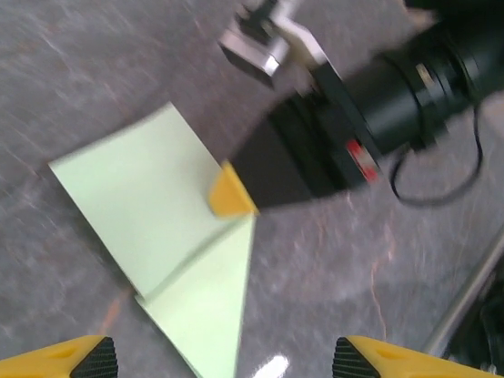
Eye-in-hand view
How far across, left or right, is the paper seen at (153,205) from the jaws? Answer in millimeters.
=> 51 millimeters left
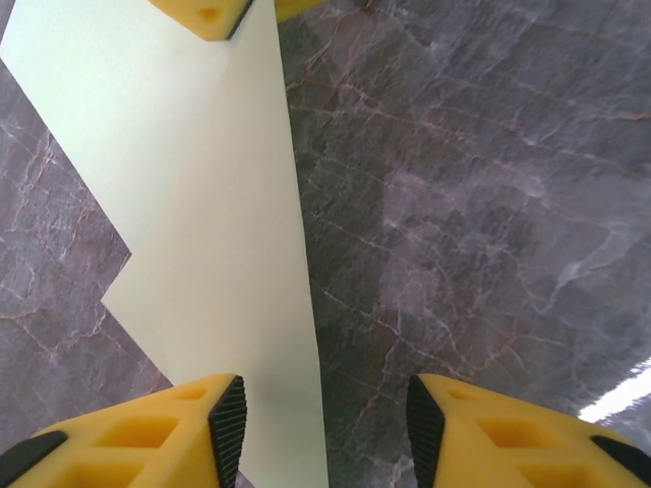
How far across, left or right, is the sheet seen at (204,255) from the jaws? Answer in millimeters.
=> 39 millimeters left
